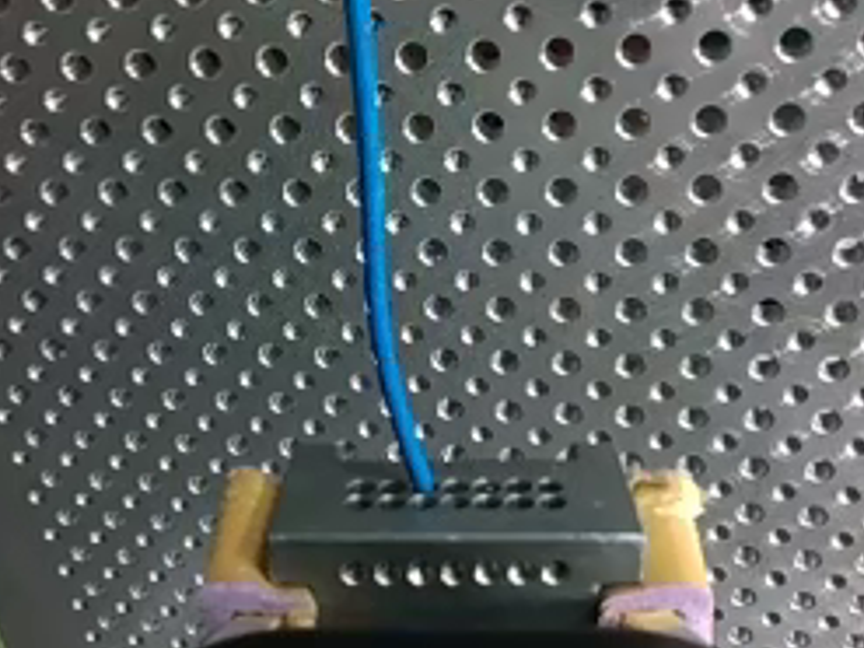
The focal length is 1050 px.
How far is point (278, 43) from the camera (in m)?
0.29
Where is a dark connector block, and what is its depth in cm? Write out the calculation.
Location: (452, 516)
Opposite edges: (271, 531), (638, 538)
Size in the image = sqrt((638 - 271)^2 + (538 - 531)^2) = 367 px
Real size: about 4.0 cm
Depth = focal length * real size / size in the image = 1050 * 4.0 / 367 = 11.4 cm
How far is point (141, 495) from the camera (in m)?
0.40
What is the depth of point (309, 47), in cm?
29.2
